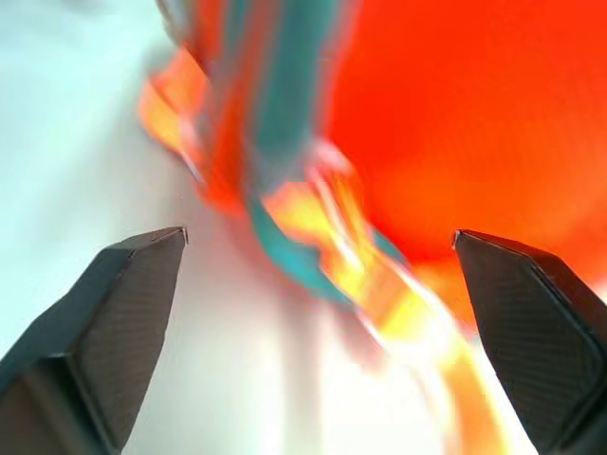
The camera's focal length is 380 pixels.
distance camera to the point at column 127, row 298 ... 7 cm
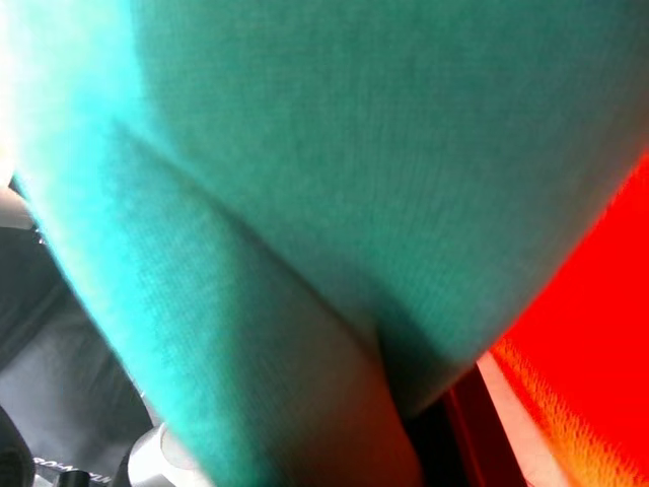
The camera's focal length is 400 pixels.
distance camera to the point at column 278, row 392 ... 5 cm
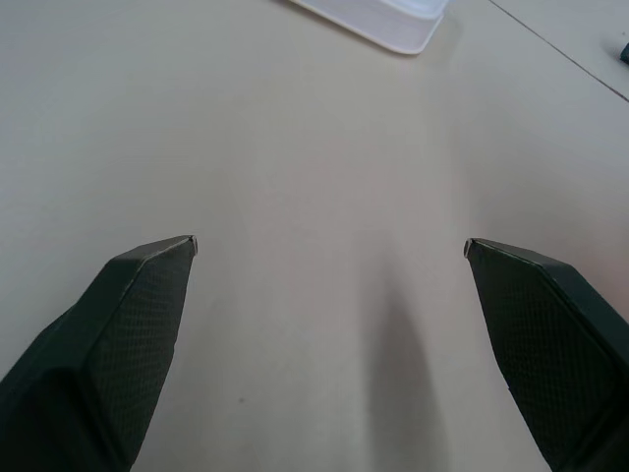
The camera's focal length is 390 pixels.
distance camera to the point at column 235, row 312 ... 11 cm
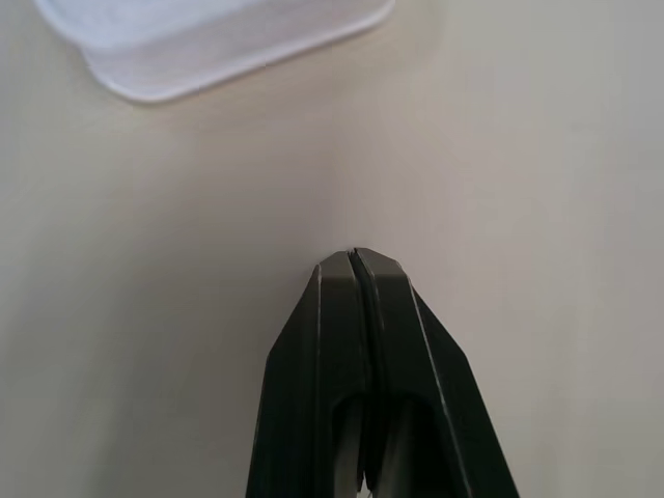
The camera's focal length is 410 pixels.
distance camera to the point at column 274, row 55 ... 11 cm
